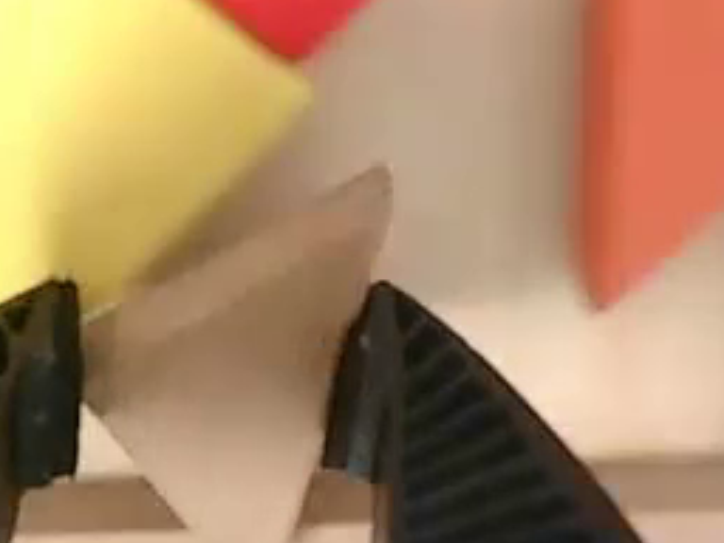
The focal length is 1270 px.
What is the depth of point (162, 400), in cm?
11.7
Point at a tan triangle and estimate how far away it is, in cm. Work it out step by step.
Pixel: (162, 383)
Edge pixels: (96, 322), (330, 391)
Apparent size = sqrt((330 - 96)**2 + (391 - 322)**2) = 244 px
Physical size ~ 2.3 cm
Depth = focal length * physical size / apparent size = 1270 * 2.3 / 244 = 12.0 cm
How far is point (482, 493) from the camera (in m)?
0.096
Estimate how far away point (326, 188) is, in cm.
13.0
